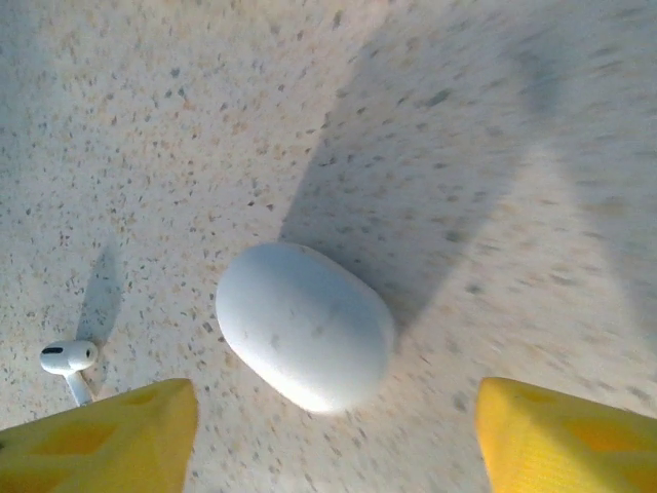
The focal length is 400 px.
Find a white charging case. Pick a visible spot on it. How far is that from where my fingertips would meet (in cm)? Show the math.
Where the fingertips would meet: pixel (335, 399), depth ≈ 9.3 cm
White charging case: pixel (303, 324), depth ≈ 11.7 cm
Ahead = object depth - fingertip depth = 11.7 - 9.3 = 2.4 cm
Right of the fingertips ≈ -0.9 cm
Down from the fingertips ≈ -1.3 cm
Straight-line distance = sqrt(ahead^2 + right^2 + down^2) = sqrt(2.4^2 + (-0.9)^2 + (-1.3)^2) = 2.9 cm
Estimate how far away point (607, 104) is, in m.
0.111
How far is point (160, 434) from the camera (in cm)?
7.6
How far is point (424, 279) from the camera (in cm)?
13.0
